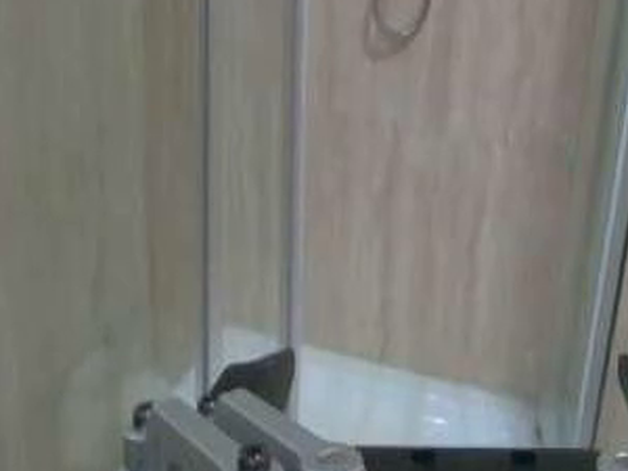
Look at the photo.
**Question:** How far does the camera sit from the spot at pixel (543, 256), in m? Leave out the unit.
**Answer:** 1.451

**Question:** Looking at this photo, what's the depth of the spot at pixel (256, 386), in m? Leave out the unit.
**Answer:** 0.193

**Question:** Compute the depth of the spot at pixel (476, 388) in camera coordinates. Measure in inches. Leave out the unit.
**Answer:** 62.6

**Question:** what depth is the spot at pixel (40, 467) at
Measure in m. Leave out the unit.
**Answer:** 1.160

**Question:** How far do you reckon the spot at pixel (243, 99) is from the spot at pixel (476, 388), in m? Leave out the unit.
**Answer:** 0.731

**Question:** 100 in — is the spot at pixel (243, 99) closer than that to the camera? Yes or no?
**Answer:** yes

